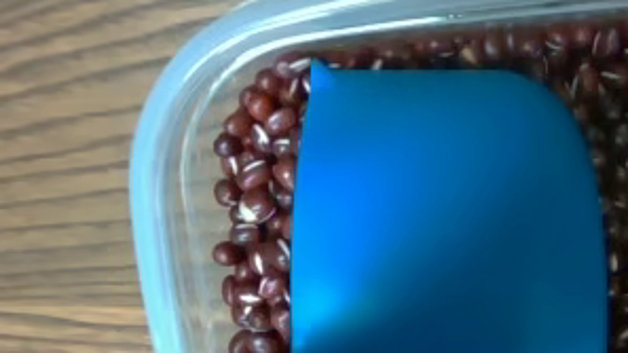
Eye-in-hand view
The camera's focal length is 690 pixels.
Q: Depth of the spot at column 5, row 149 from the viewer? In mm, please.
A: About 233 mm
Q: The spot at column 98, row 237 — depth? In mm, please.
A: About 231 mm
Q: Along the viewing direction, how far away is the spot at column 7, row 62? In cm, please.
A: About 22.5 cm
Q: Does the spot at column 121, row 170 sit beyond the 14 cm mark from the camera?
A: Yes
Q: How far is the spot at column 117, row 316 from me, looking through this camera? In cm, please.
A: About 23.6 cm
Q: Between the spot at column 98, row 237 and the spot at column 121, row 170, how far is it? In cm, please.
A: About 2.7 cm
